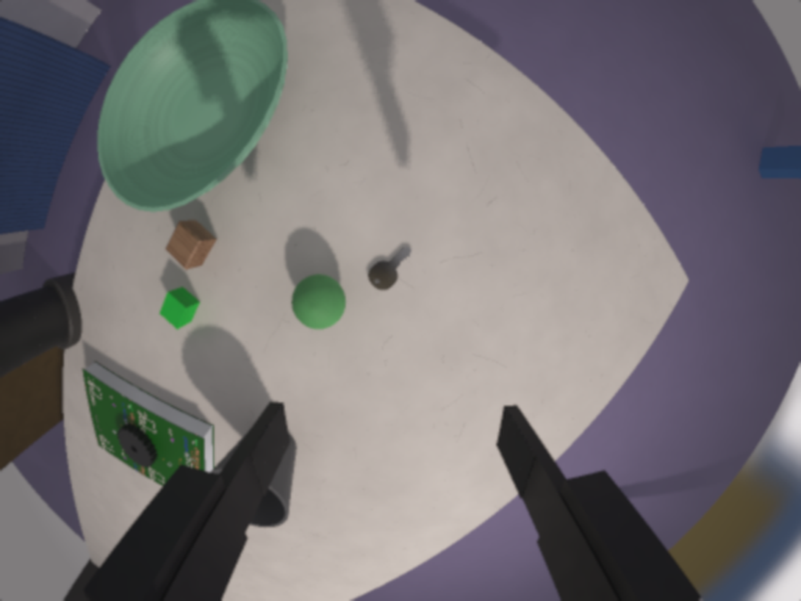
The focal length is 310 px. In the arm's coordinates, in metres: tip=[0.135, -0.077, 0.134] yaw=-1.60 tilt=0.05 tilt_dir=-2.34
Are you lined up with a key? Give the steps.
Key: at (387, 269)
Where the gripper would land: (389, 338)
Gap right in the picture ≈ -0.003 m
Gap up in the picture ≈ 0.056 m
Picture right, in the arm's axes = (cos(yaw), sin(yaw)) = (cos(-1.60), sin(-1.60)) = (-0.029, -1.000)
Picture up, in the arm's axes = (-sin(yaw), cos(yaw)) = (1.000, -0.029)
Move = gap right × picture right + gap up × picture up = -0.003 × (-0.029, -1.000) + 0.056 × (1.000, -0.029) = (0.056, 0.001) m
New position = tip + move = (0.135, -0.077) + (0.056, 0.001) = (0.191, -0.076) m
Length of the move = √(0.056² + 0.001²) = 0.056 m
Lined up (within 0.02 m)? 0.056 ≥ 0.02, so no
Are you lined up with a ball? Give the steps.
Ball: at (318, 301)
Where the gripper would land: (389, 338)
Gap right in the picture ≈ -0.047 m
Gap up in the picture ≈ 0.040 m
Picture right, in the arm's axes = (cos(yaw), sin(yaw)) = (cos(-1.60), sin(-1.60)) = (-0.029, -1.000)
Picture up, in the arm's axes = (-sin(yaw), cos(yaw)) = (1.000, -0.029)
Move = gap right × picture right + gap up × picture up = -0.047 × (-0.029, -1.000) + 0.040 × (1.000, -0.029) = (0.041, 0.046) m
New position = tip + move = (0.135, -0.077) + (0.041, 0.046) = (0.176, -0.031) m
Length of the move = √(0.041² + 0.046²) = 0.062 m
Lined up (within 0.02 m)? 0.062 ≥ 0.02, so no
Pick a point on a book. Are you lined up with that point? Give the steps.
Book: at (152, 418)
Where the gripper would land: (389, 338)
Gap right in the picture ≈ -0.247 m
Gap up in the picture ≈ -0.090 m
Picture right, in the arm's axes = (cos(yaw), sin(yaw)) = (cos(-1.60), sin(-1.60)) = (-0.029, -1.000)
Picture up, in the arm's axes = (-sin(yaw), cos(yaw)) = (1.000, -0.029)
Move = gap right × picture right + gap up × picture up = -0.247 × (-0.029, -1.000) + (-0.090) × (1.000, -0.029) = (-0.083, 0.250) m
New position = tip + move = (0.135, -0.077) + (-0.083, 0.250) = (0.052, 0.173) m
Length of the move = √((-0.083)² + 0.250²) = 0.263 m
Lined up (within 0.02 m)? 0.263 ≥ 0.02, so no
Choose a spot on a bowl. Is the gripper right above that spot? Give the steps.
Bowl: at (191, 102)
Where the gripper would land: (389, 338)
Gap right in the picture ≈ -0.176 m
Gap up in the picture ≈ 0.208 m
Picture right, in the arm's axes = (cos(yaw), sin(yaw)) = (cos(-1.60), sin(-1.60)) = (-0.029, -1.000)
Picture up, in the arm's axes = (-sin(yaw), cos(yaw)) = (1.000, -0.029)
Move = gap right × picture right + gap up × picture up = -0.176 × (-0.029, -1.000) + 0.208 × (1.000, -0.029) = (0.213, 0.170) m
New position = tip + move = (0.135, -0.077) + (0.213, 0.170) = (0.348, 0.093) m
Length of the move = √(0.213² + 0.170²) = 0.273 m
Lined up (within 0.02 m)? 0.273 ≥ 0.02, so no
